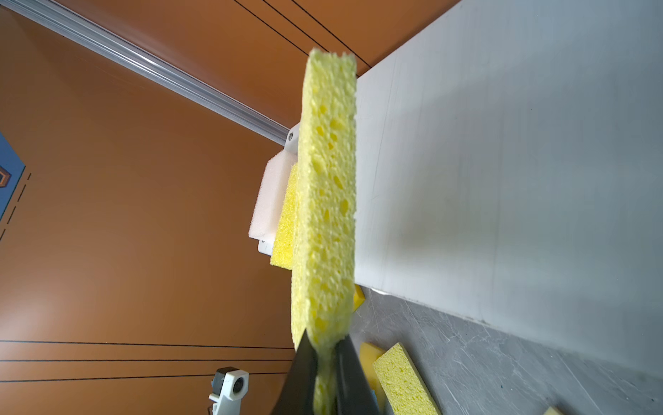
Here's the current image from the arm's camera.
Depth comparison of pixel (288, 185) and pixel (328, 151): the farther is pixel (288, 185).
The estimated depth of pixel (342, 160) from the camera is 79 millimeters.
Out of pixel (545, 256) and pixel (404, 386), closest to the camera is pixel (545, 256).
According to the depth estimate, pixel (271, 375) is 784 millimeters from the camera.
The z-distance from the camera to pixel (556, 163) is 103 millimeters.
